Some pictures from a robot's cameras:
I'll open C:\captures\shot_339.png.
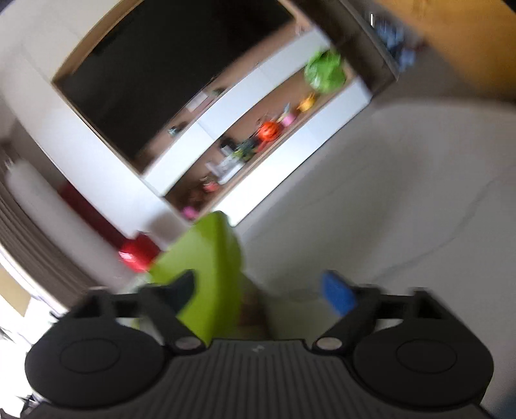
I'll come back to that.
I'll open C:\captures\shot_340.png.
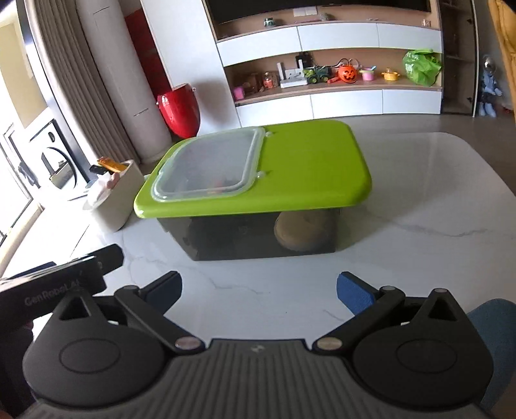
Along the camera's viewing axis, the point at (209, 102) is 1.85 meters out.
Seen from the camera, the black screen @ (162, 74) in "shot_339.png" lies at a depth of 1.57 meters.
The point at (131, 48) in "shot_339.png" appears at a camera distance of 1.39 meters.
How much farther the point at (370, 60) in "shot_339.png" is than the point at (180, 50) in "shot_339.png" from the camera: 0.26 meters.
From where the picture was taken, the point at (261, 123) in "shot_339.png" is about 2.04 meters away.
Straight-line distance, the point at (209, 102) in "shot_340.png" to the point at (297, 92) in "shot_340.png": 0.76 meters.
